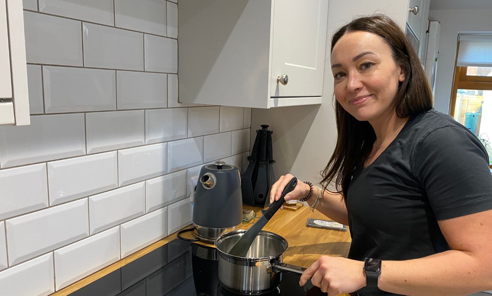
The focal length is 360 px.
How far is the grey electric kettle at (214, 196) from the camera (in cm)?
126.3
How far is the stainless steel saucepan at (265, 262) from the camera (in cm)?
97.8
